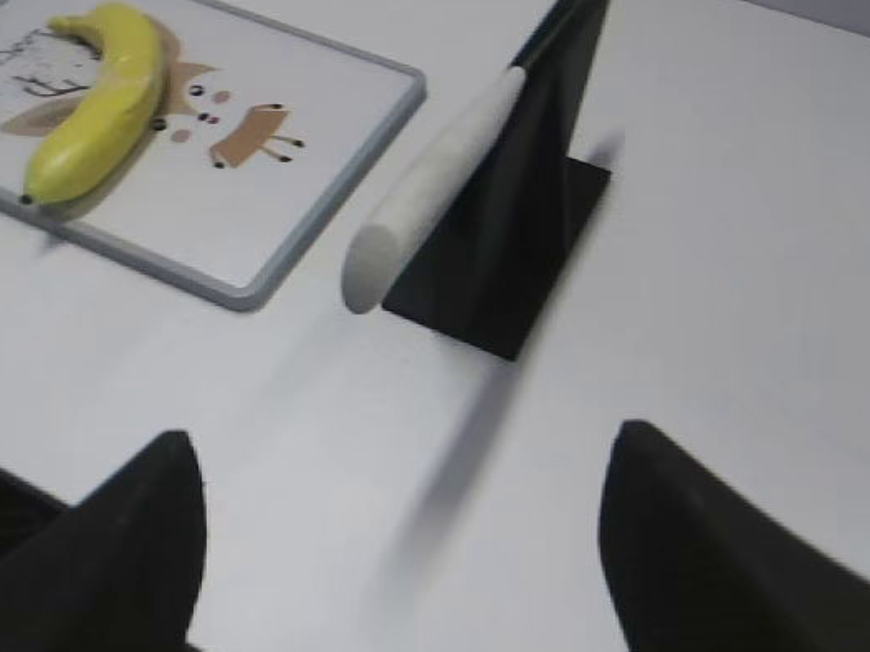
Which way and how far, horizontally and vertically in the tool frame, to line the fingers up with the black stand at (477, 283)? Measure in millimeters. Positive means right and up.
39, -75
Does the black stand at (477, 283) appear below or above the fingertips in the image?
above
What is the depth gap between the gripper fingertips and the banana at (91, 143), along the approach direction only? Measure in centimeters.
35.3
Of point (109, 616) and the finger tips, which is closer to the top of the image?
the finger tips
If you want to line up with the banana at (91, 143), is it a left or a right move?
left
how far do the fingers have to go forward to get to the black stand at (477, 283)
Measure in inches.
10.7
